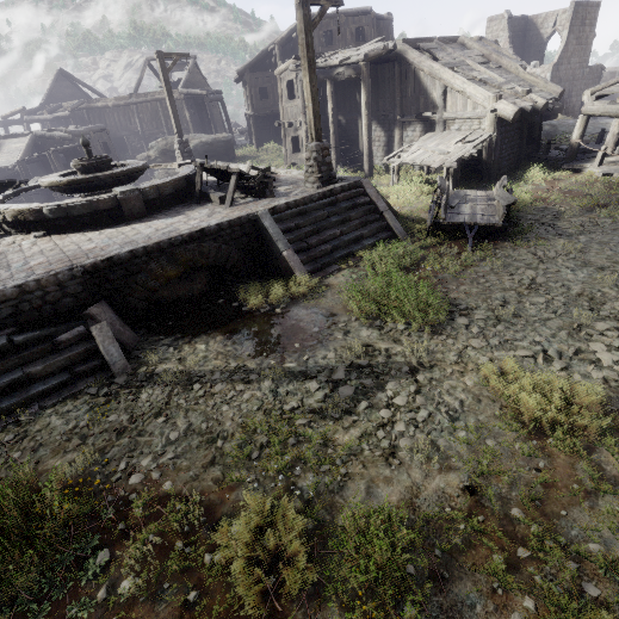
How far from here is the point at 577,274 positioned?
813 cm

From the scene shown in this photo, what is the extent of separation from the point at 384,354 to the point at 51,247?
7.97 m

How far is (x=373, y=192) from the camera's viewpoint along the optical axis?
11.2 m

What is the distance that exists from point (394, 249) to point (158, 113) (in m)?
33.9

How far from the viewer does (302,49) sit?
978cm

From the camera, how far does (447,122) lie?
54.3 feet

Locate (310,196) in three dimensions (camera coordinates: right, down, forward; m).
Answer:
(0.04, -3.10, 10.27)

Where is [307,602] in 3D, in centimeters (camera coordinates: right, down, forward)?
(-2, 271, 366)

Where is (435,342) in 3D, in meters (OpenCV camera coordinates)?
(2.21, 0.57, 6.65)

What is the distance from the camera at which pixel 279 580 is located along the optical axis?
375 centimetres

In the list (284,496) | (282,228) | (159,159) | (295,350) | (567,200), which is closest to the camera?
(284,496)

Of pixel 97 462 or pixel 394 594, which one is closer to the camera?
pixel 394 594

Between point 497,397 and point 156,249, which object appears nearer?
point 497,397

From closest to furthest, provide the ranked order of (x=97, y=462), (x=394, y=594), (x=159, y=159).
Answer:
1. (x=394, y=594)
2. (x=97, y=462)
3. (x=159, y=159)

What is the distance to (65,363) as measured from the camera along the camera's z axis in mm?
6766

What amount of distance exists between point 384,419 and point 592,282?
19.2ft

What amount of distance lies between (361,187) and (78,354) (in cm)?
844

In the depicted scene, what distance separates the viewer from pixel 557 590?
3437 mm

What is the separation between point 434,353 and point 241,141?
4455 centimetres

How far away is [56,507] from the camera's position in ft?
14.1

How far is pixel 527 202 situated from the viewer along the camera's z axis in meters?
12.4

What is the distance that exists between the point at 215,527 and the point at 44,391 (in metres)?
4.15

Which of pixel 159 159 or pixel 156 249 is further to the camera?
pixel 159 159
